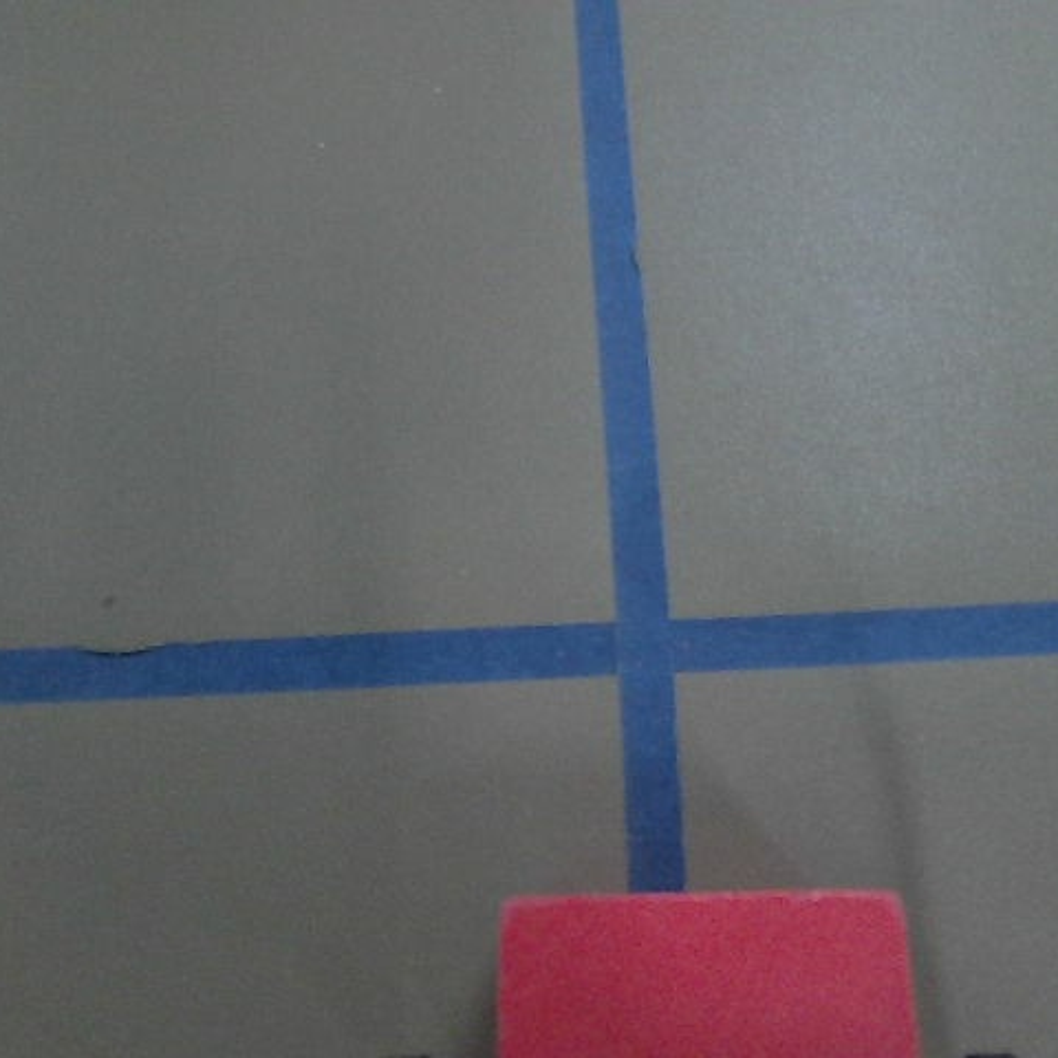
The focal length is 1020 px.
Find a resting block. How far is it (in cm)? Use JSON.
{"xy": [660, 975], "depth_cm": 14.5}
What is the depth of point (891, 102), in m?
0.227
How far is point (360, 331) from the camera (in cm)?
20.8
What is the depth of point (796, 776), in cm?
18.0
